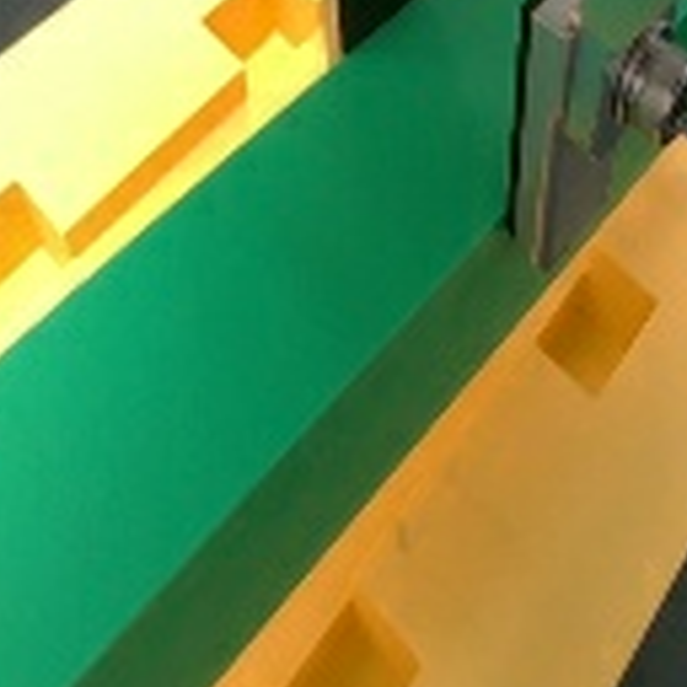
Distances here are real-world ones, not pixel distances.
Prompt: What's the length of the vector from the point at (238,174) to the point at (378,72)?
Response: As the crow flies, the point at (238,174) to the point at (378,72) is 0.03 m.

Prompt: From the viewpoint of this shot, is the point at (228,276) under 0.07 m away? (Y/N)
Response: N.

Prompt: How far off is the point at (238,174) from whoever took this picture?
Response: Looking through the camera, the point at (238,174) is about 0.13 m away.

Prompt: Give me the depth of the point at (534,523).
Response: The distance from the camera to the point at (534,523) is 0.20 m.

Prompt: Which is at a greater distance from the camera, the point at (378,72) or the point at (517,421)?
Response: Of the pair the point at (378,72) and the point at (517,421), the one farther out is the point at (517,421).

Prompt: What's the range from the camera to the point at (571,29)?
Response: Seen from the camera, the point at (571,29) lies at a depth of 0.10 m.

